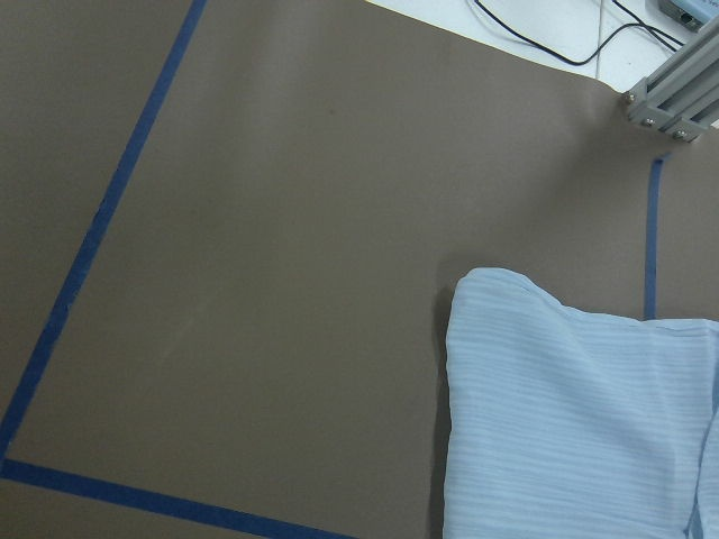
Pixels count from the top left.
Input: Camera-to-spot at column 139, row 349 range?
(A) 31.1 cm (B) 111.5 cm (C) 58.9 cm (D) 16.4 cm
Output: A
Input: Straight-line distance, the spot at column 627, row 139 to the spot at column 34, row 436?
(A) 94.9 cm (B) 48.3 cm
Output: B
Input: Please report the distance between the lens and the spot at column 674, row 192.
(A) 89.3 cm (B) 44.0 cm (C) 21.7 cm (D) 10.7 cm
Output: B
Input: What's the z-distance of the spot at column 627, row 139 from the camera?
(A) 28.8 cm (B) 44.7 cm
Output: B
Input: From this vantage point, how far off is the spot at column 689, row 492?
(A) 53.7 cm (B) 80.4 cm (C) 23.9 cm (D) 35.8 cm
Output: D
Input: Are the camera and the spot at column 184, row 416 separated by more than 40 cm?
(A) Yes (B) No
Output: B
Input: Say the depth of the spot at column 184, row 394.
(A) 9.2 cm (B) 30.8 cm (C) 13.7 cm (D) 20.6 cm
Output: B
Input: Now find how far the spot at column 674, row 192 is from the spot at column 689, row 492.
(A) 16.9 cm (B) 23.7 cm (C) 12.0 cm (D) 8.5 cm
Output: B
